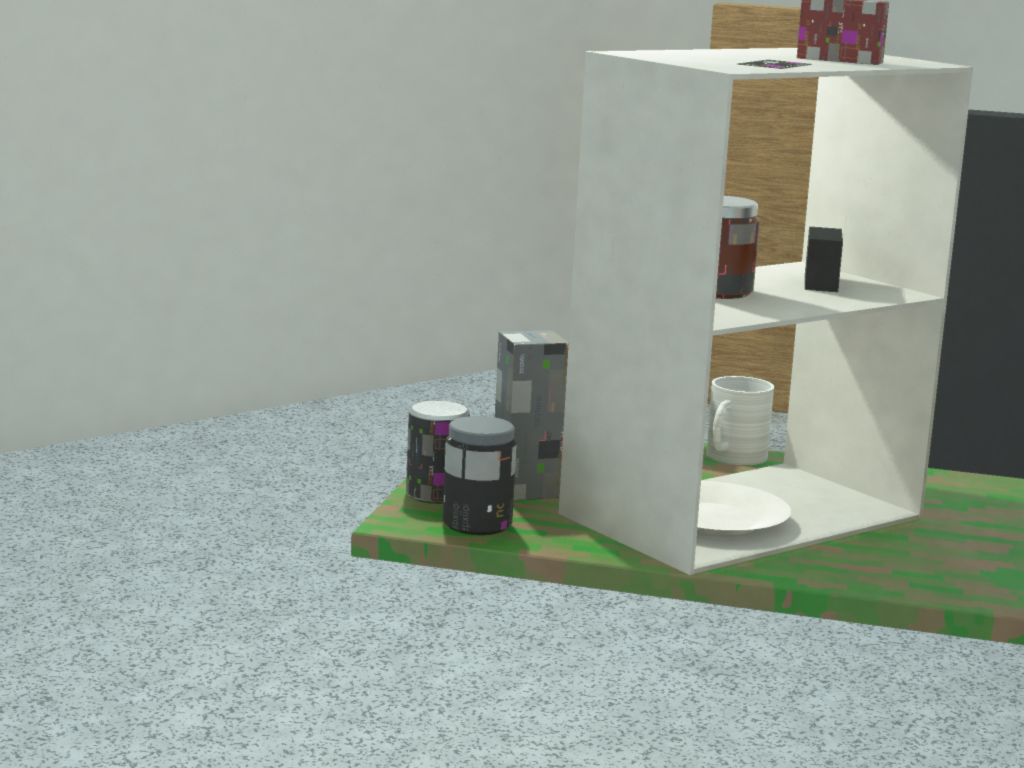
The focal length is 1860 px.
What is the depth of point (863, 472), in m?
2.328
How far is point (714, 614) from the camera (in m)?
3.652
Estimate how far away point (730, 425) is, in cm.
243.1
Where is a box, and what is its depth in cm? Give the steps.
Pixel: (533, 407)
Endpoints: (525, 499), (534, 331)
Apparent span = sqrt((534 - 525)**2 + (499 - 331)**2) = 168 px
Actual span ~ 20.5 cm
Distance = focal length * actual span / apparent span = 1860 * 20.5 / 168 = 227.0 cm
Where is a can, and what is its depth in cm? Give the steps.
Pixel: (429, 448)
Endpoints: (413, 498), (442, 401)
Apparent span = sqrt((442 - 413)**2 + (498 - 401)**2) = 101 px
Actual span ~ 12.1 cm
Distance = focal length * actual span / apparent span = 1860 * 12.1 / 101 = 222.8 cm
